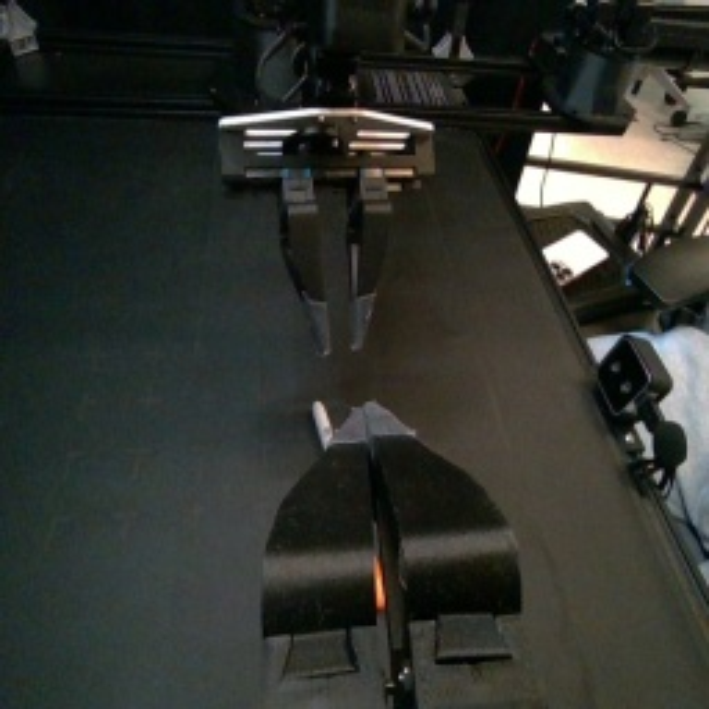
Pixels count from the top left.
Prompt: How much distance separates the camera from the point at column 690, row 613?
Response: roughly 0.331 meters

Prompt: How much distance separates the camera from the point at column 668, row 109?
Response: roughly 2.964 meters

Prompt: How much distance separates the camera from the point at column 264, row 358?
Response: roughly 0.420 meters

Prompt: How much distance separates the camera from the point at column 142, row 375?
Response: roughly 0.395 meters

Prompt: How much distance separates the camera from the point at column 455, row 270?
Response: roughly 0.519 meters

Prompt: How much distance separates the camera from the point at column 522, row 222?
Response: roughly 0.587 meters

